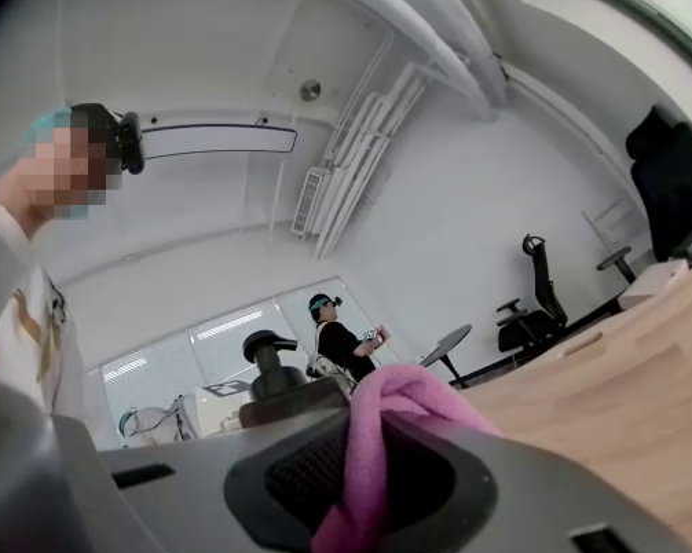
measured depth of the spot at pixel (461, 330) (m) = 1.6
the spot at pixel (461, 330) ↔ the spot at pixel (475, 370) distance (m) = 0.8
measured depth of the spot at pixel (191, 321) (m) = 2.0
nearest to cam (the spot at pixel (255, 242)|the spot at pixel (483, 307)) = spot at pixel (483, 307)
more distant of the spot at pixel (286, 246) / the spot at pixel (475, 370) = spot at pixel (286, 246)
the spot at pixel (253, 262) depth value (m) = 2.8
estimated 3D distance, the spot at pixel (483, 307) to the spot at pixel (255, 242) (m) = 3.0
